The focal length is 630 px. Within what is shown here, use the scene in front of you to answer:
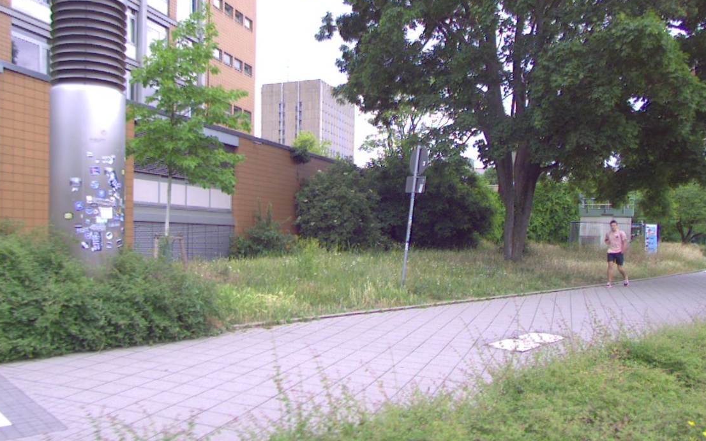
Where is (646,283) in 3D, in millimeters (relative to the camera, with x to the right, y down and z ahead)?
(8239, 1744, 18791)

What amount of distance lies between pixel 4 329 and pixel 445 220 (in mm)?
27238

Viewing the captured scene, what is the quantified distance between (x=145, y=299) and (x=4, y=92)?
9428 mm

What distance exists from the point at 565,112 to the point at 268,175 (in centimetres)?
1189

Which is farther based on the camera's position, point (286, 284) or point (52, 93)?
point (286, 284)

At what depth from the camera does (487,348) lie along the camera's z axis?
8.01 metres

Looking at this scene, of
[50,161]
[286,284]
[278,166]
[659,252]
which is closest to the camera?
[50,161]

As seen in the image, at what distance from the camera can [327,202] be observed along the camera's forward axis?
2750 centimetres

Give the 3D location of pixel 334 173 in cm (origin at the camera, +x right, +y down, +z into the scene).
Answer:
(-88, -204, 2887)

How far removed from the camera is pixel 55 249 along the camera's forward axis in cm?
740

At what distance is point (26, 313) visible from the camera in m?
6.37

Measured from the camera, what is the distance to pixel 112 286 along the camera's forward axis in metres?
7.42

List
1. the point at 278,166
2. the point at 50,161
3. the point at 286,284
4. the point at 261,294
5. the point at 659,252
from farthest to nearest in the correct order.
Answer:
the point at 659,252, the point at 278,166, the point at 286,284, the point at 261,294, the point at 50,161

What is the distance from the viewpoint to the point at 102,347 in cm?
682

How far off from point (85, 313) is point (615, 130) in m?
15.8

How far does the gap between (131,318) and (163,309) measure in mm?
528

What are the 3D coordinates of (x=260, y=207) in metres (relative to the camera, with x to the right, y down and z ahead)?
(-3.73, -0.50, 25.15)

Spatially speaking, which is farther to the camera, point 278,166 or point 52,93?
point 278,166

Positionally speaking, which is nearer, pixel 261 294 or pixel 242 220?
pixel 261 294

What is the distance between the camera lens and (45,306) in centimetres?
641

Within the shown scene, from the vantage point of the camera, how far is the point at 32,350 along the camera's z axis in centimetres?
631

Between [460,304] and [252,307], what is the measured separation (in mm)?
4620

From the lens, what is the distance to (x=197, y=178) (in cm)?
1173
